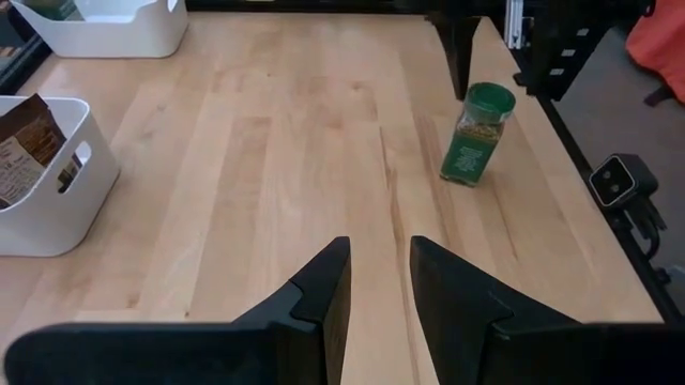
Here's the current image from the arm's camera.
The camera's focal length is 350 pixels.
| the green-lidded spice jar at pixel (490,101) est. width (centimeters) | 4.1 |
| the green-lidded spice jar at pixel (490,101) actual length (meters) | 0.109 |
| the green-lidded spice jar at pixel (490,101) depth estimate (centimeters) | 31.8 |
